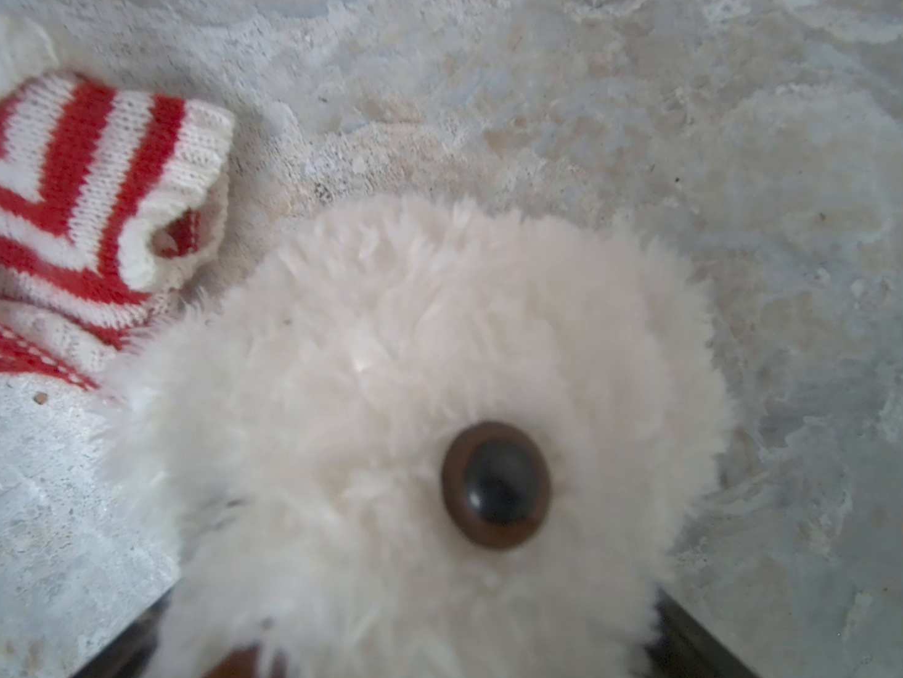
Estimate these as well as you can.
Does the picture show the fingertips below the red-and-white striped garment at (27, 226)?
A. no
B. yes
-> B. yes
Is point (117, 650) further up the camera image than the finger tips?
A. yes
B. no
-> B. no
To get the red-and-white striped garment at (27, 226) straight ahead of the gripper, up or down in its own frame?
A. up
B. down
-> A. up
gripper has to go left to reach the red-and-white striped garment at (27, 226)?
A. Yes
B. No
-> A. Yes
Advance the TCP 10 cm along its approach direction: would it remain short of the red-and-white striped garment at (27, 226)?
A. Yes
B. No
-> B. No
